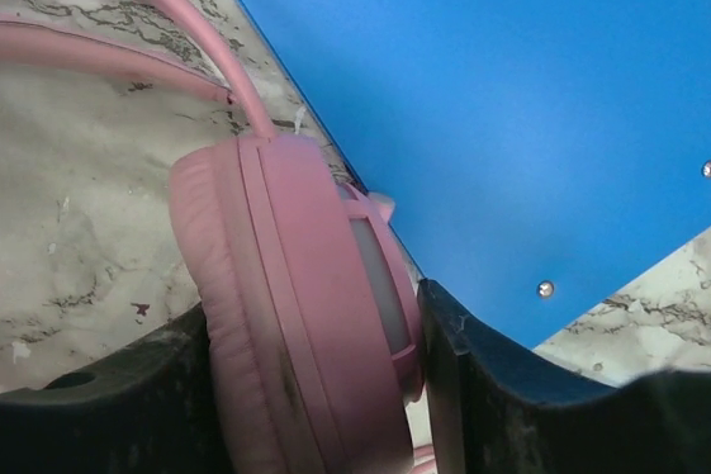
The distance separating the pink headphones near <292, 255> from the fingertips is 4.4 centimeters.
